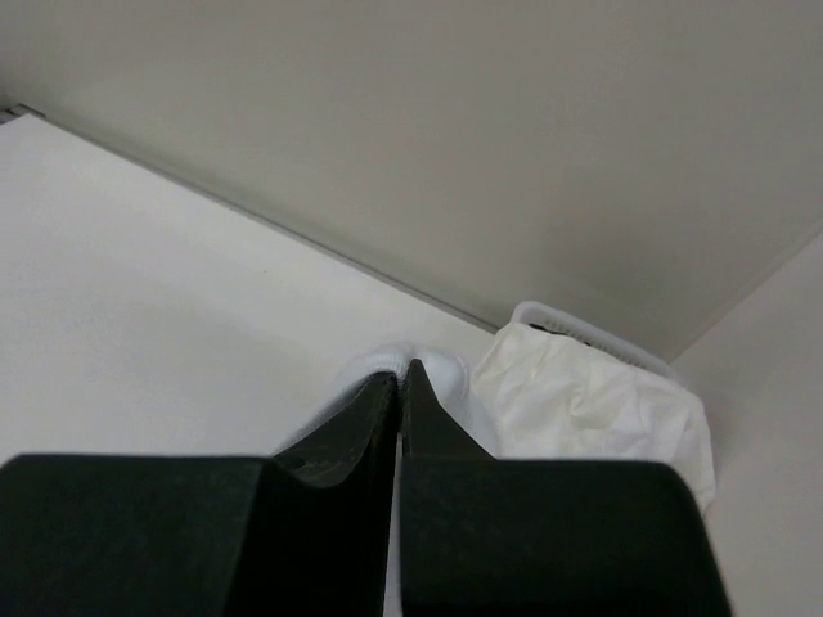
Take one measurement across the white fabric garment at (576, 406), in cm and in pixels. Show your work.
True size ≈ 26.5 cm
Edges: (472, 380), (709, 441)
Apparent size = sqrt((709 - 472)^2 + (441 - 380)^2) = 245 px
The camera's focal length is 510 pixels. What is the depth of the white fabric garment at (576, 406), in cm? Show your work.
Distance = focal length * true size / apparent size = 510 * 26.5 / 245 = 55.2 cm
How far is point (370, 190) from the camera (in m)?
0.748
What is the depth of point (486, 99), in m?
0.599
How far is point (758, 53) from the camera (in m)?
0.483
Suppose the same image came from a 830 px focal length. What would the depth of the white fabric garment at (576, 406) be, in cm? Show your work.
Distance = focal length * true size / apparent size = 830 * 26.5 / 245 = 89.8 cm
